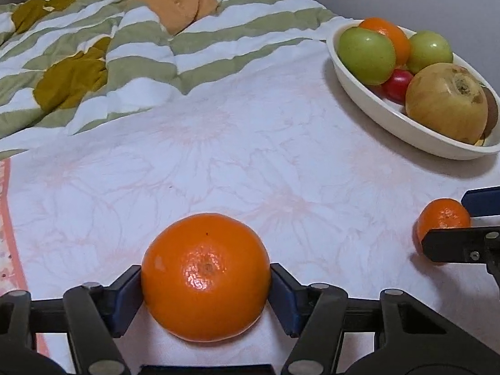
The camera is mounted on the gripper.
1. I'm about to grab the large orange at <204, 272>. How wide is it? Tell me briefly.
The estimated width of the large orange at <204, 272> is 2.1 inches.
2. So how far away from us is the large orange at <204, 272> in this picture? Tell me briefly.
From the lens, the large orange at <204, 272> is about 4.9 inches away.
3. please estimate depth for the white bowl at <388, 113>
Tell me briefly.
Measured from the camera, the white bowl at <388, 113> is 8.3 inches away.
